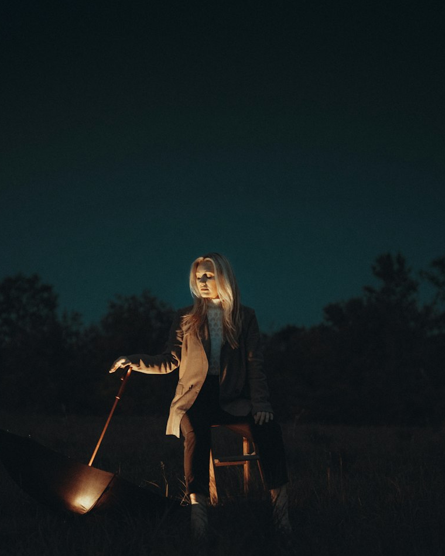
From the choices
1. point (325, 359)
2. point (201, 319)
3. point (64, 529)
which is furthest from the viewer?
point (325, 359)

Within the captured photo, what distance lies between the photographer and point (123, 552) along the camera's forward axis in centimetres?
283

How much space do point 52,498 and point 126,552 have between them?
0.58 metres

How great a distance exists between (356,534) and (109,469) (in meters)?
2.98

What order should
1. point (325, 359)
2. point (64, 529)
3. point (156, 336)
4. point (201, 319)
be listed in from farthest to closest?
point (325, 359) > point (156, 336) > point (201, 319) > point (64, 529)

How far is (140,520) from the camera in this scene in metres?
3.07

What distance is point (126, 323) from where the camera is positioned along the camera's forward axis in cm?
1936

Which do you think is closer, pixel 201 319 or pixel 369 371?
pixel 201 319

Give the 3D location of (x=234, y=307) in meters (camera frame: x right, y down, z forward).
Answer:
(0.08, 0.21, 3.83)

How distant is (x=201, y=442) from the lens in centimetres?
345

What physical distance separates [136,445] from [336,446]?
98.8 inches

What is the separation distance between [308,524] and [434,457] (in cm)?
316

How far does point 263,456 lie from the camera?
3.49 m

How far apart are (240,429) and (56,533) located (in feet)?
4.32

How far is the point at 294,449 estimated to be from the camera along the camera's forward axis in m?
6.57

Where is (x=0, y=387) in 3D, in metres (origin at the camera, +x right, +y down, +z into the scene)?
(-7.70, 3.82, 18.86)

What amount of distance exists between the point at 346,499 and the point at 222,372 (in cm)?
124

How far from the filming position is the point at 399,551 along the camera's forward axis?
281 centimetres

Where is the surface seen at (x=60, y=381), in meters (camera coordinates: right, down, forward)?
(-5.67, 3.66, 19.15)

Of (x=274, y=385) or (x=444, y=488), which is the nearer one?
(x=444, y=488)

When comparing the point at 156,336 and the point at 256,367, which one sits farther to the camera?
the point at 156,336

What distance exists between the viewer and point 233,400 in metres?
3.65

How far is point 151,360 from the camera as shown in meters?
3.68
